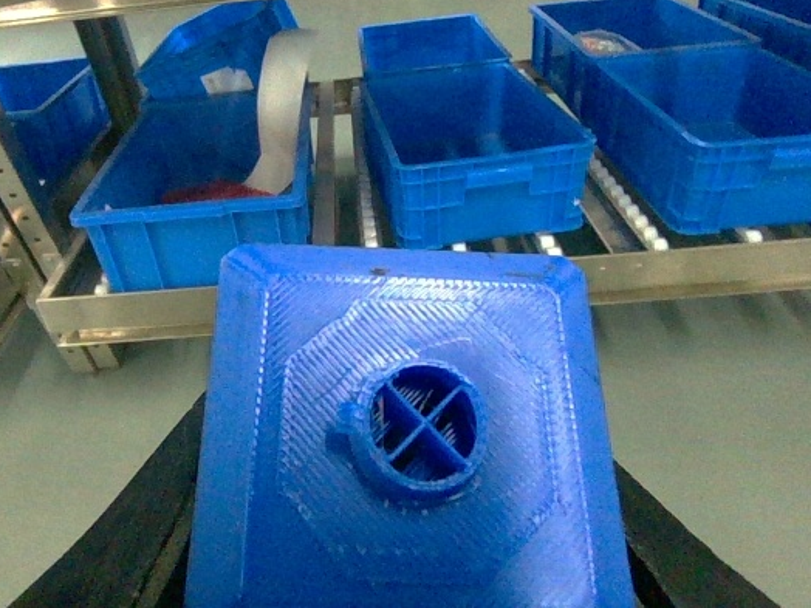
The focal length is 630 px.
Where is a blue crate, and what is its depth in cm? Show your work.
Location: (406, 452)
Endpoints: (205, 426), (605, 426)
Apparent size = 605 - 205 = 400 px
Actual size ≈ 4.3 cm
Depth = focal length * actual size / apparent size = 630 * 4.3 / 400 = 6.8 cm
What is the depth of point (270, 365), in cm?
6.6
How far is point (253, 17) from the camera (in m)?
1.307
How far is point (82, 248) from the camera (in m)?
1.166
